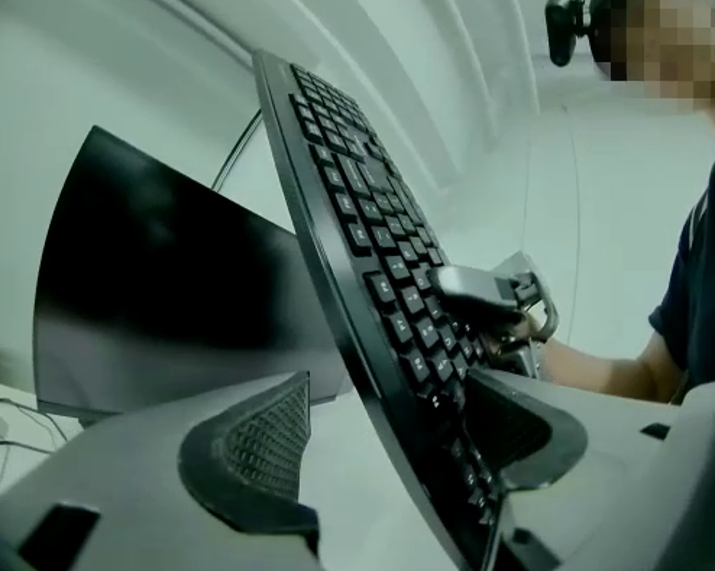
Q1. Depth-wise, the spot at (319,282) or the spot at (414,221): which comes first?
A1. The spot at (319,282) is closest.

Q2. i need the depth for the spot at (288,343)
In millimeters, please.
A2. That's 444 mm.

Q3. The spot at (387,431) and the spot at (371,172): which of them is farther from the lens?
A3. the spot at (371,172)

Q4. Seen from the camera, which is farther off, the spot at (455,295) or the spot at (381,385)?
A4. I think the spot at (455,295).

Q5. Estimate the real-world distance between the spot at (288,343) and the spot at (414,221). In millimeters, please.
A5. About 377 mm apart.

